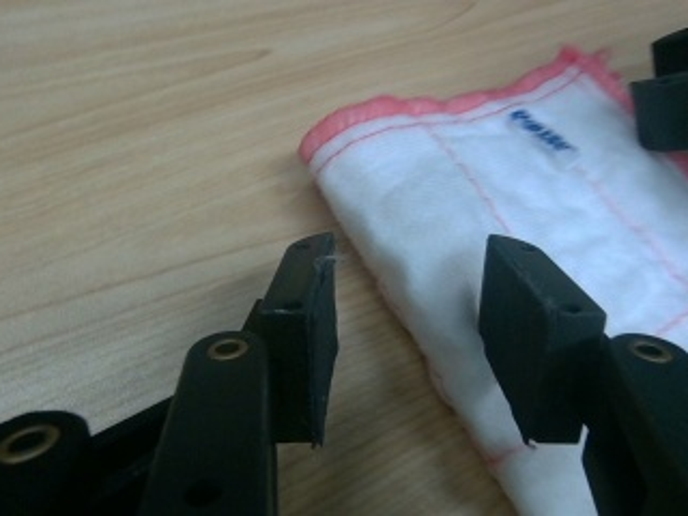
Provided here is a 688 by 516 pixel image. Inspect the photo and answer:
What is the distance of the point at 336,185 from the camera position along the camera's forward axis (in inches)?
4.05

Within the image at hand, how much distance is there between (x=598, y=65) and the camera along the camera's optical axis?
6.94 inches

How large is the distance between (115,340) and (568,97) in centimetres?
16.6

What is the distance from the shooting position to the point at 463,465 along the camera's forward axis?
107 mm

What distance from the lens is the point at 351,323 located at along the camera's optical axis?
121mm

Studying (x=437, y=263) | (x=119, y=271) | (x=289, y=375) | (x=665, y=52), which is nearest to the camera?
(x=289, y=375)

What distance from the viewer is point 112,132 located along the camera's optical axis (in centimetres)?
14.2

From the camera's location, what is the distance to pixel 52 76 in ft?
0.493

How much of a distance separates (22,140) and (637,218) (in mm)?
184

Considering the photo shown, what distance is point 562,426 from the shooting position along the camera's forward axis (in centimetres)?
7.2

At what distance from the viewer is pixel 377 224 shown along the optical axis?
0.322 ft

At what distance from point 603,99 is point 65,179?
180mm

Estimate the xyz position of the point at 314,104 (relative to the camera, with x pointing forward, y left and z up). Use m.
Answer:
(0.159, 0.010, 0.052)

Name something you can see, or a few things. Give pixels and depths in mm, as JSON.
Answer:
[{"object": "cloth", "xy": [557, 203], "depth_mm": 128}]

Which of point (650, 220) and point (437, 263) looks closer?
point (437, 263)

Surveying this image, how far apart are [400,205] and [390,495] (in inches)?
2.51

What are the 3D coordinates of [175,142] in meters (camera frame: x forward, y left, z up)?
(0.143, 0.050, 0.035)

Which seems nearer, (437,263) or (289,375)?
(289,375)
